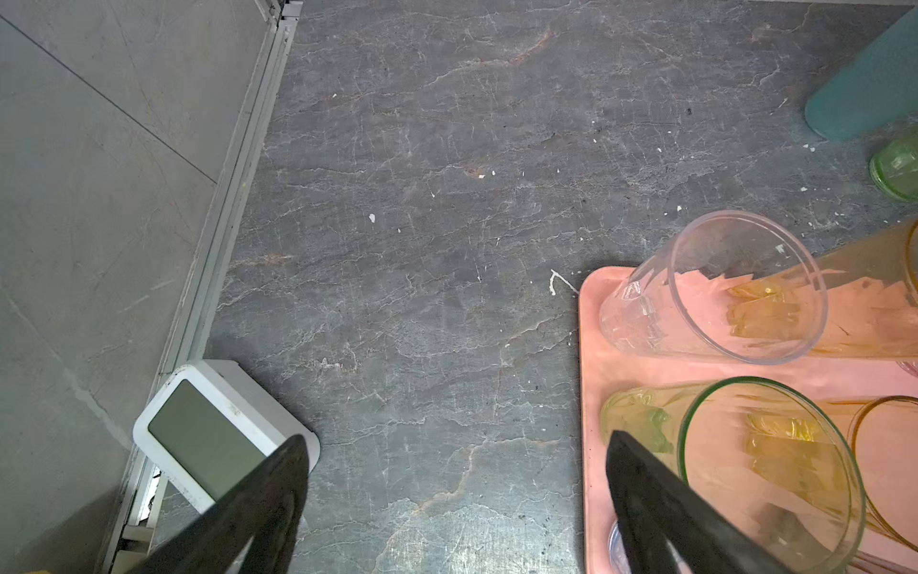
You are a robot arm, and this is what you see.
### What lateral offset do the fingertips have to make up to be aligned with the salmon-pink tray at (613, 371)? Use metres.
0.15 m to the right or so.

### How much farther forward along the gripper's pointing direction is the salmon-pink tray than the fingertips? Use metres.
0.17 m along the approach axis.

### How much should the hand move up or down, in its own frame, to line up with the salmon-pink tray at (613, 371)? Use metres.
You'd move 0.12 m down.

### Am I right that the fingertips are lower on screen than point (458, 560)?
No.

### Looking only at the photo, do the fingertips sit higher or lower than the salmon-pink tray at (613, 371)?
The fingertips are lower in the photo.

